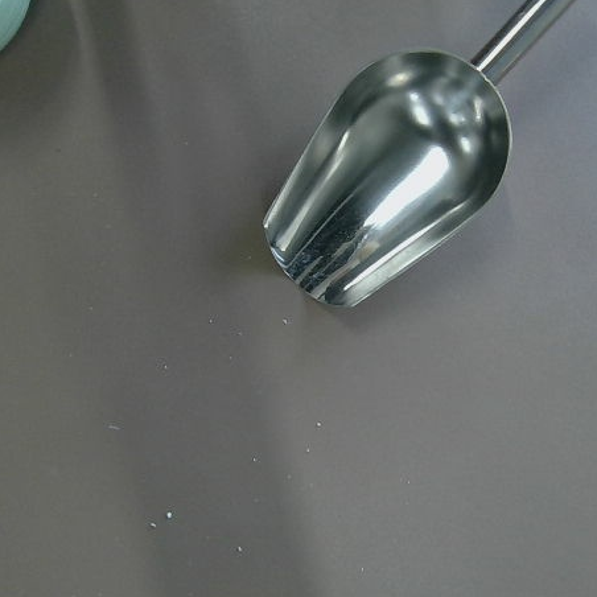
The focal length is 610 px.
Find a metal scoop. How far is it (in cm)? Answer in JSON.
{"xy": [396, 171], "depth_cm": 32.9}
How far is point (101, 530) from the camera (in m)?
0.359
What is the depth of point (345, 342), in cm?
35.6
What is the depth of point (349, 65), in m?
0.360
